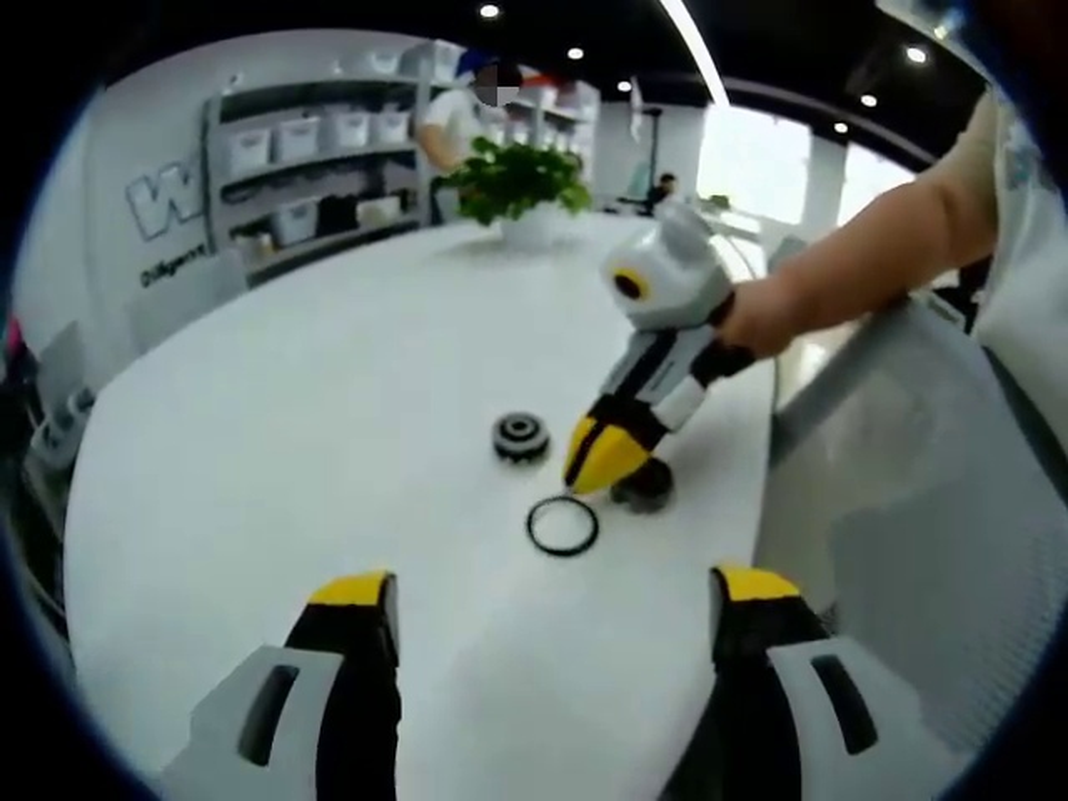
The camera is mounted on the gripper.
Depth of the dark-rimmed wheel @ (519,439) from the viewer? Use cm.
25.5 cm
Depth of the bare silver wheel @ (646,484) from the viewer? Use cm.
22.1 cm
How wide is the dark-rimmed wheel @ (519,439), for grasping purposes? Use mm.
41 mm
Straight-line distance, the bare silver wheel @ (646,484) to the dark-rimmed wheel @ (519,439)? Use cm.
9.5 cm
